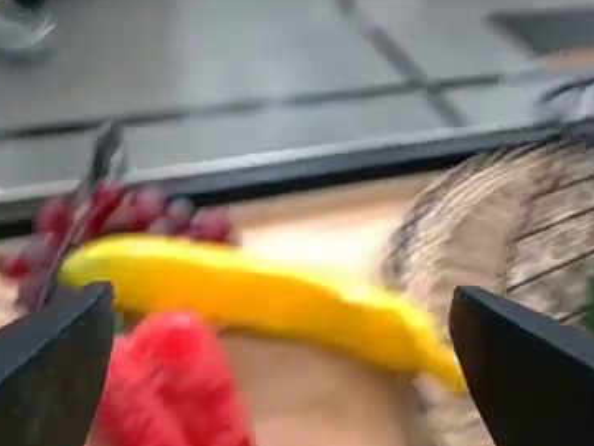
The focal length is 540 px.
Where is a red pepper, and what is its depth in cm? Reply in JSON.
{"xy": [174, 339], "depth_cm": 22.0}
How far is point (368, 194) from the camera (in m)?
0.370
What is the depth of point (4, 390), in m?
0.066
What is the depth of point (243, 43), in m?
2.275
